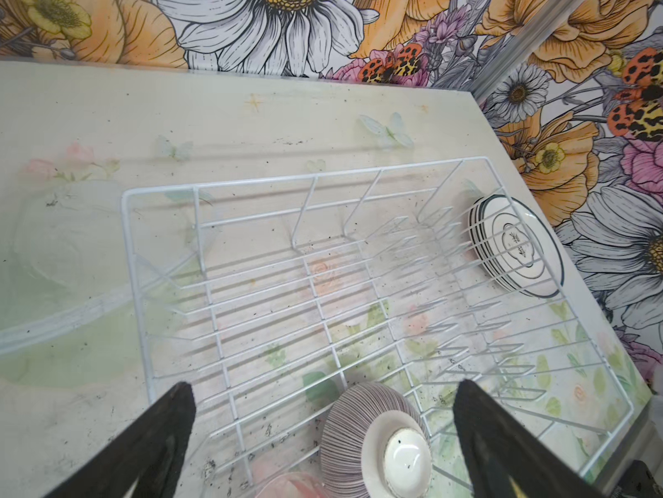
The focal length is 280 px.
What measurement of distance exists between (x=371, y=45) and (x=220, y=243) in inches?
17.44

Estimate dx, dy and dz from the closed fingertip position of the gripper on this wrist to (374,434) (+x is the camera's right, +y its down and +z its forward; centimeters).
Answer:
(4.0, 10.2, 15.3)

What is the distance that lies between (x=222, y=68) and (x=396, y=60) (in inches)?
13.64

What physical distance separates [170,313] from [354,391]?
7.92 inches

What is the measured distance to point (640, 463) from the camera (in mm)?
421

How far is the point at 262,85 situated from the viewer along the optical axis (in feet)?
1.459

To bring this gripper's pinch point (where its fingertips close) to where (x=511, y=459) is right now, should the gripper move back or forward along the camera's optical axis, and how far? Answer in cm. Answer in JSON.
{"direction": "back", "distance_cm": 2.2}

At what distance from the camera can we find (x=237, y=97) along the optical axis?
0.416 metres

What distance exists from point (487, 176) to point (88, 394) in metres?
0.698

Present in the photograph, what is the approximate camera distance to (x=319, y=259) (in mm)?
372

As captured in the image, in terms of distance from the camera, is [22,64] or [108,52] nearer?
[22,64]

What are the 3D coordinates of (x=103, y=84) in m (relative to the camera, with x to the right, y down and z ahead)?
(-0.289, -0.195, 0.340)

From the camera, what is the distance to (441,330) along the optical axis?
1.329ft

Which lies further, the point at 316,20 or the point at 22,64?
the point at 316,20

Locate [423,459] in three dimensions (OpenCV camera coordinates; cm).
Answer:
(7.9, 16.9, 24.8)

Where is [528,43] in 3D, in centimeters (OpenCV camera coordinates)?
(45.2, -43.9, 63.3)

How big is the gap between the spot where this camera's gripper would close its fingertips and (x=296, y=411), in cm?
23.3

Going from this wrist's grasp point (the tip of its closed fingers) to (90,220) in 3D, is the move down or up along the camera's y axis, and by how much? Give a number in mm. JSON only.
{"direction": "up", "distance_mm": 76}

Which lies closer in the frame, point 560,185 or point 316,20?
point 316,20

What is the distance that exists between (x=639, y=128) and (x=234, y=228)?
746 mm

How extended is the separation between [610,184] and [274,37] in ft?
2.304

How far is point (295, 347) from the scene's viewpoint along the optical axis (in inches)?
12.61

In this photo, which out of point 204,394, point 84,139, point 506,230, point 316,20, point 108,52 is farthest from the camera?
point 506,230

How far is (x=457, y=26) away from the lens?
1.796ft

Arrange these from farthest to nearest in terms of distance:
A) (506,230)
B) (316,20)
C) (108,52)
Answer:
(506,230)
(316,20)
(108,52)

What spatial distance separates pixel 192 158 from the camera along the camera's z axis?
35.2 cm

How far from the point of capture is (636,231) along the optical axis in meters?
0.563
